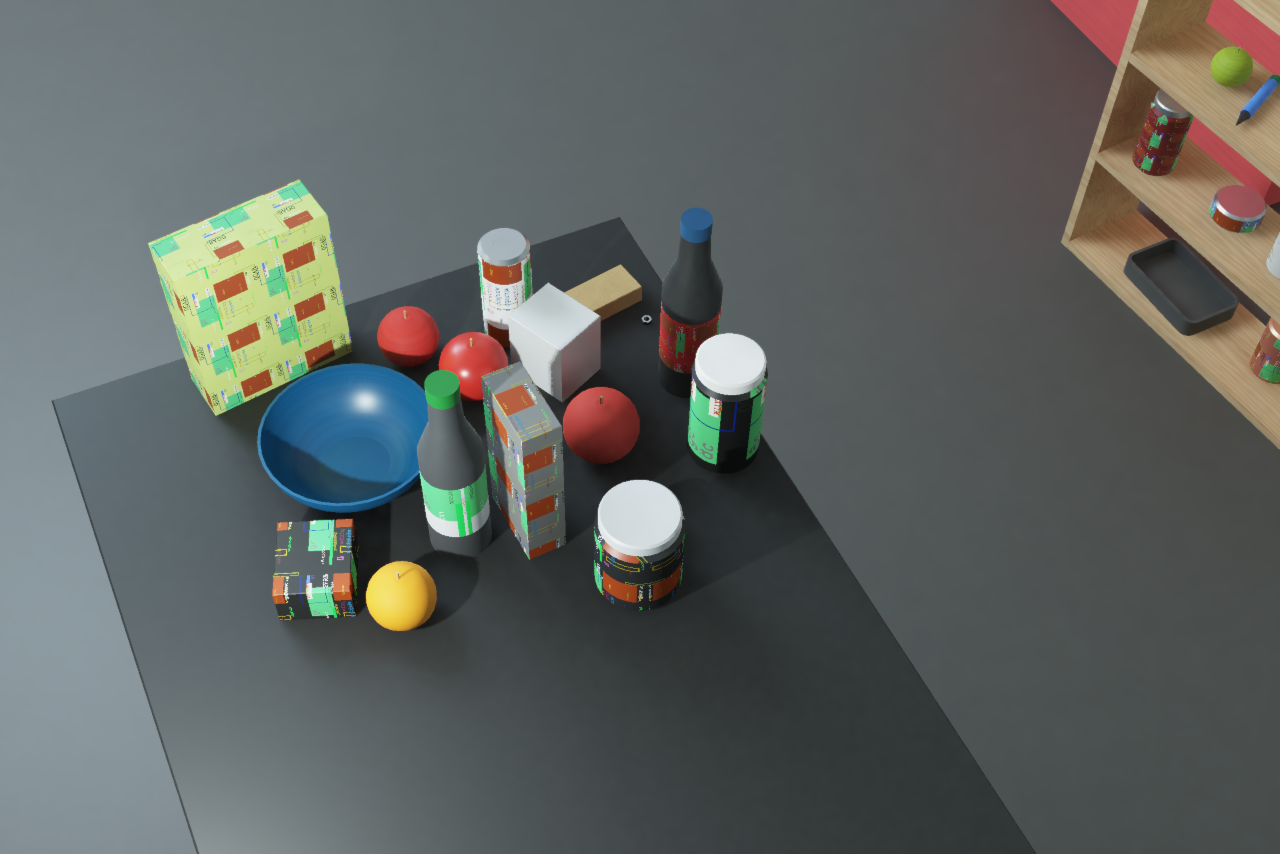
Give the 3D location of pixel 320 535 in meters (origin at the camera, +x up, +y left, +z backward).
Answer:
(-0.101, 0.299, -1.490)

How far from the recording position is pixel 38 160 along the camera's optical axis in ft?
9.87

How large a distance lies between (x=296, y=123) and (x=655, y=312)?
158.5cm

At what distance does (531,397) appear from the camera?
1.42 m

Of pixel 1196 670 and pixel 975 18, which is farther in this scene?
pixel 975 18

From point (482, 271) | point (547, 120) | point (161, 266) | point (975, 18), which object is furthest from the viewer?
point (975, 18)

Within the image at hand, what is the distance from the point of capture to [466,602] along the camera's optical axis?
150.2 centimetres

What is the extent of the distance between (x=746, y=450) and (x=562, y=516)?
200 mm

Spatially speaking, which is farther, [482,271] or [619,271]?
[619,271]

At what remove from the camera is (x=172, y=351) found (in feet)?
8.95

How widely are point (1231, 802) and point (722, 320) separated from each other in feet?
3.72

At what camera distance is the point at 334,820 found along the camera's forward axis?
1.37 m

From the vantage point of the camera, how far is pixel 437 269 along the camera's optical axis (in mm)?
2855

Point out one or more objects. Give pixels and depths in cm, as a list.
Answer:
- box (254, 295): 154.7 cm

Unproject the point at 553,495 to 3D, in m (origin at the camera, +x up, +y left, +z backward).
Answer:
(-0.063, 0.080, -1.470)

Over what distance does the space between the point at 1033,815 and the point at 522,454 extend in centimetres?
118.3

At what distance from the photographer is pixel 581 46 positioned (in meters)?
3.24

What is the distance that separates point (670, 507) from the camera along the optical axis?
56.81 inches
